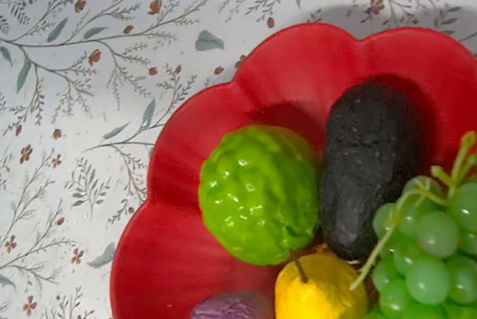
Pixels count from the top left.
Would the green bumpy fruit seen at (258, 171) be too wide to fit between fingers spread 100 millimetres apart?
no
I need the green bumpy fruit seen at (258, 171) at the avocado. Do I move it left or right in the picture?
right
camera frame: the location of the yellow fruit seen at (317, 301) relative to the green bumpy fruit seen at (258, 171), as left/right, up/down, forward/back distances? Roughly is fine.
30 millimetres to the right, 57 millimetres down, 22 millimetres back
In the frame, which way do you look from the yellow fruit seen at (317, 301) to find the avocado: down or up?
up
